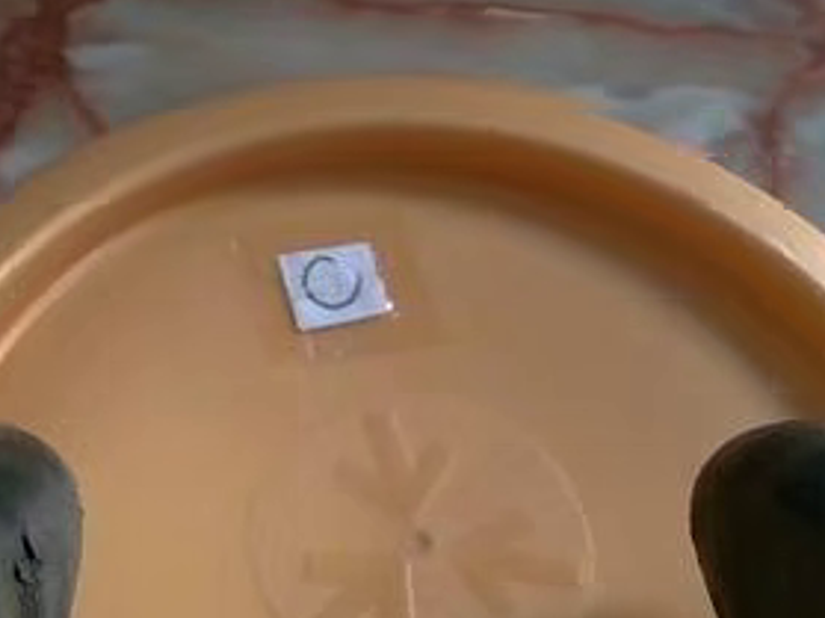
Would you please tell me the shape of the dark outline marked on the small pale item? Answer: It is a ring, roughly circular.
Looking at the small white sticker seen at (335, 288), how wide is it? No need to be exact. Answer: 12 mm
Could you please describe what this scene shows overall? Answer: The view looks down on a round, orange-tan plastic surface with a raised rim, with a small pale square bearing a dark ring on it. Two dark, rounded gripper fingers come in at the lower left and lower right. Behind the rim is a greyish surface with reddish, vein-like lines.
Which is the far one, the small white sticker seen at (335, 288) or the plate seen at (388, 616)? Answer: the small white sticker
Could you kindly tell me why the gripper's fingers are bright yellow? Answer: The gripper's fingers are actually dark, close to black or grey, rather than bright yellow.
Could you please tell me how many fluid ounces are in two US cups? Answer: Two US cups contain 16 US fluid ounces.
